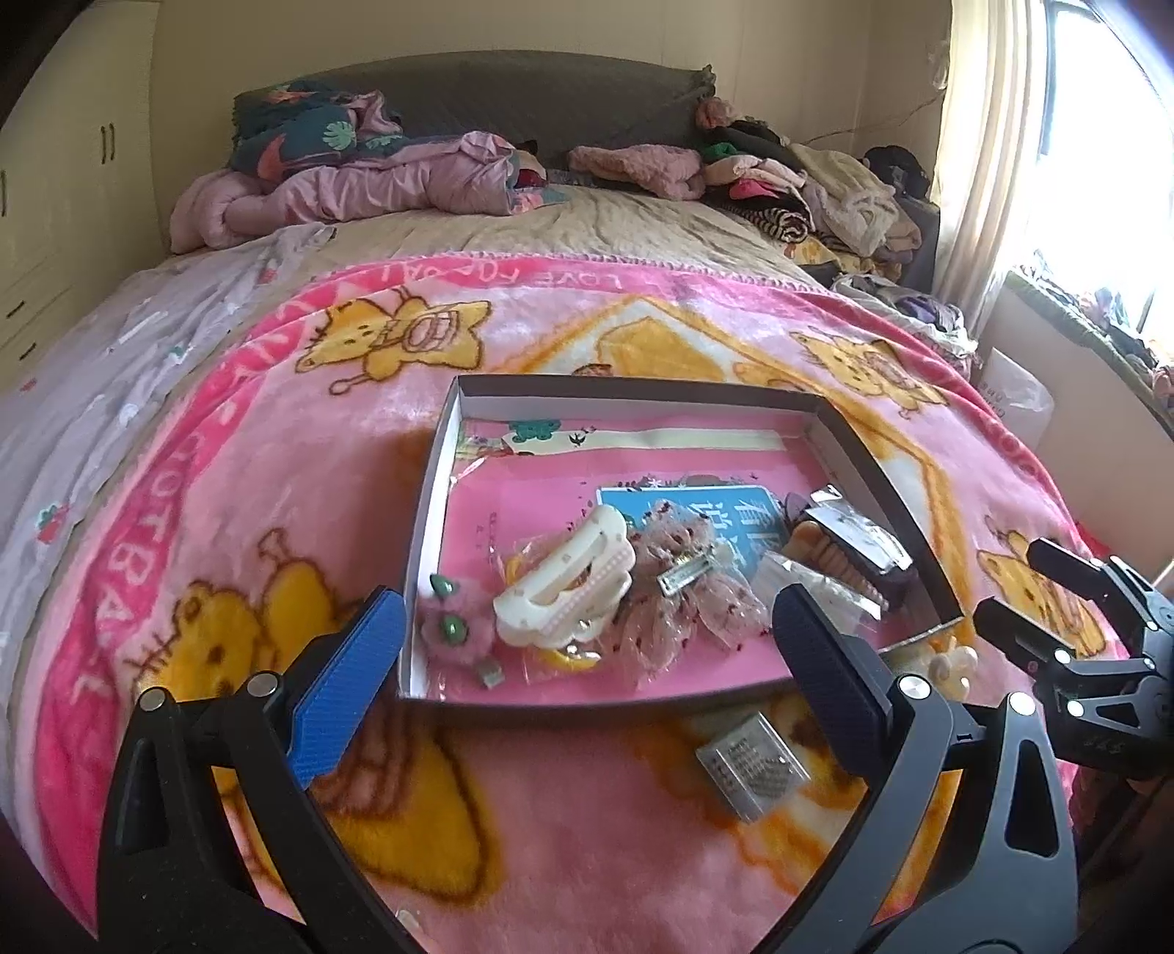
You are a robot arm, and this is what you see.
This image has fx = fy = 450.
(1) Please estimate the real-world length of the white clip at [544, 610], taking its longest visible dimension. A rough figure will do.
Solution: 7 cm.
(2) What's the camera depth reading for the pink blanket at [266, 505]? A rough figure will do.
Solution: 24 cm.
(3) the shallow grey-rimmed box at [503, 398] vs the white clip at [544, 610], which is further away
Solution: The shallow grey-rimmed box.
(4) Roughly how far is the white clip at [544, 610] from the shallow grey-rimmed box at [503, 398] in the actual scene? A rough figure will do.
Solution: 18 cm.
